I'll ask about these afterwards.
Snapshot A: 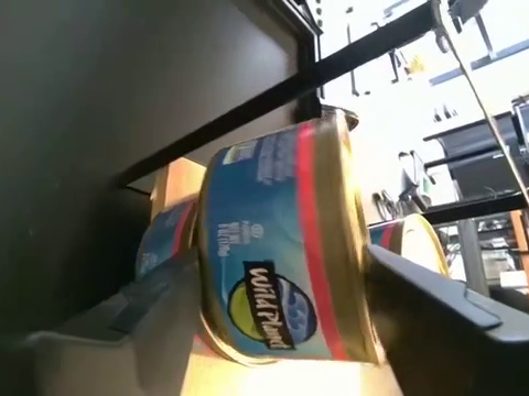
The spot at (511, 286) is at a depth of 2.591 m.
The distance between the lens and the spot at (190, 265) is 0.089 m.
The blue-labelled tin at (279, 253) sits 0.097 m from the camera.
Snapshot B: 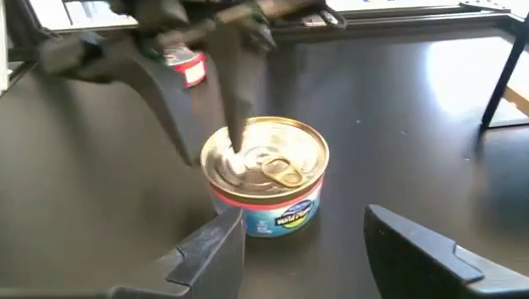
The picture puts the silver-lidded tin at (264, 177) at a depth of 0.199 m.
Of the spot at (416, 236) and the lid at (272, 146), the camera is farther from the lid at (272, 146).
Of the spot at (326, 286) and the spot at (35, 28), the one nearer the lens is the spot at (326, 286).
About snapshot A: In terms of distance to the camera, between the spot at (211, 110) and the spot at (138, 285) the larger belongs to the spot at (211, 110).
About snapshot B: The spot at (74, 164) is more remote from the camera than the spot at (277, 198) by 0.105 m.
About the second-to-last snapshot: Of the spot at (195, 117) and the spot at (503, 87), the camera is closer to the spot at (195, 117).
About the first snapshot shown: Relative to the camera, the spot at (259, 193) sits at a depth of 0.102 m.
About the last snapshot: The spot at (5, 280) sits 0.206 m from the camera.
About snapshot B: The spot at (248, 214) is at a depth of 0.202 m.
